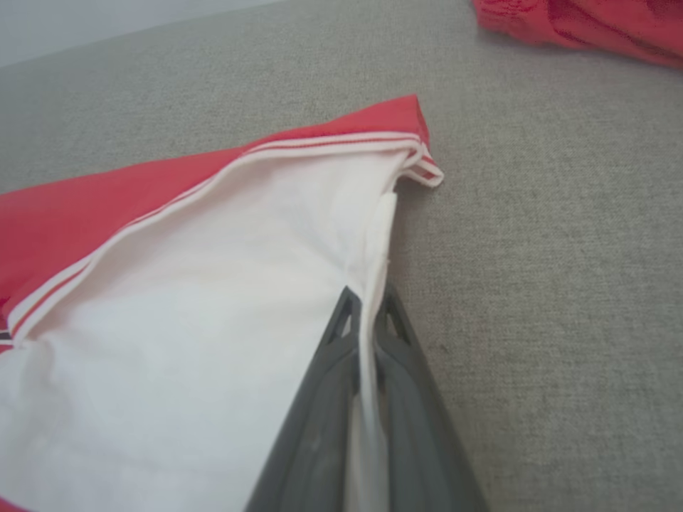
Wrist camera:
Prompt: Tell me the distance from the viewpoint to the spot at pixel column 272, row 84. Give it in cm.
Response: Estimated at 19.6 centimetres.

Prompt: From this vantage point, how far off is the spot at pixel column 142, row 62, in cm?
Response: Maybe 24.6 centimetres.

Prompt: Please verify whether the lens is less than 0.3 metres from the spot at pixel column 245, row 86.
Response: yes

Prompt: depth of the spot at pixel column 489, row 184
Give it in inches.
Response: Its depth is about 5.1 inches.

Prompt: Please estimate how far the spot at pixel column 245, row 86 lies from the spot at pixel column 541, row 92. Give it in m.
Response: Around 0.154 metres.

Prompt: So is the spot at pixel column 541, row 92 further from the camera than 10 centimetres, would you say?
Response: yes

